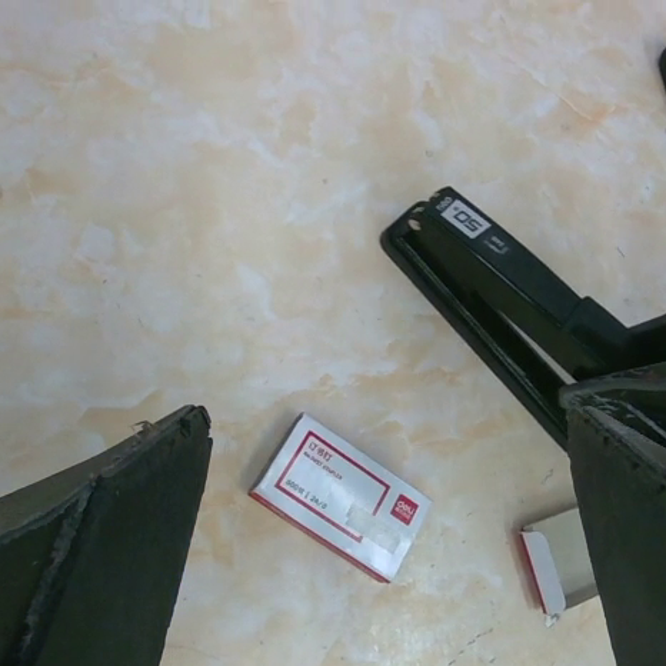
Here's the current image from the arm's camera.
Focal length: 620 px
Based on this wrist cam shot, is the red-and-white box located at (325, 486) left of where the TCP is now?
yes
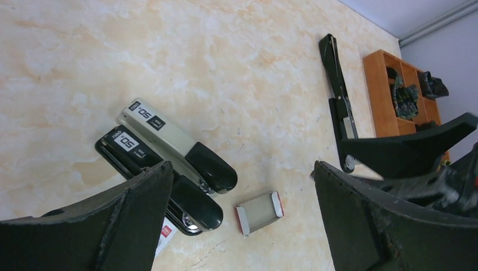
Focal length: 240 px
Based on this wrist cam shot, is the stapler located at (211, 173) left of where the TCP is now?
yes
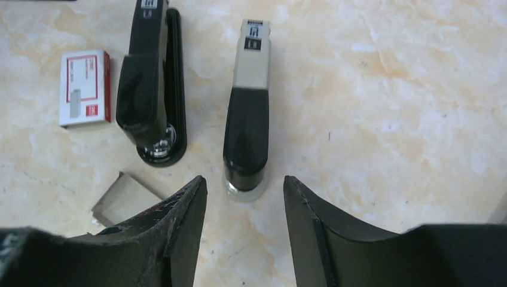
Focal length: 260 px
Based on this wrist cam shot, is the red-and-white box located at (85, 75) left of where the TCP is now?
yes
